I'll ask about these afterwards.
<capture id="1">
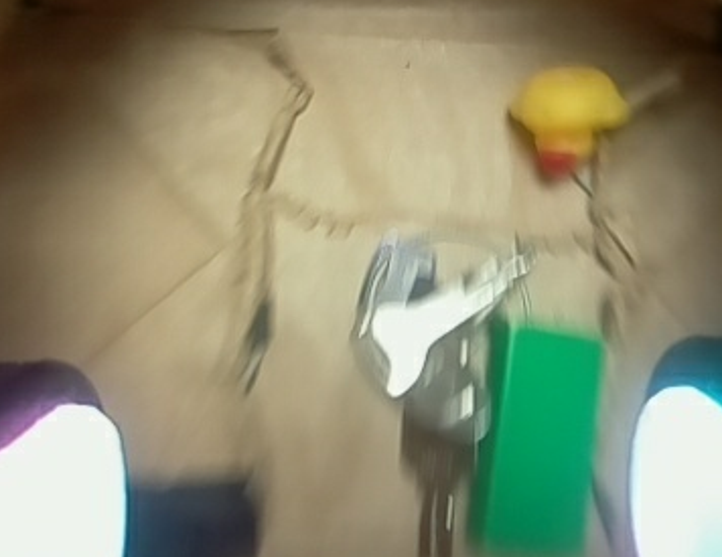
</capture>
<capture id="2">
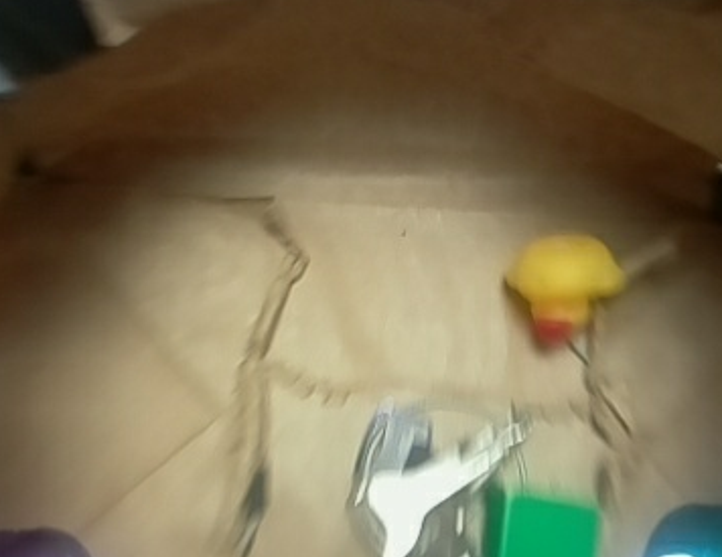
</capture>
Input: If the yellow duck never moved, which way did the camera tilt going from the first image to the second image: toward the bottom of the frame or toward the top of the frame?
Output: toward the top of the frame
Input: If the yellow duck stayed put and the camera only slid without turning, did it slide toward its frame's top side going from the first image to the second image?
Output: yes
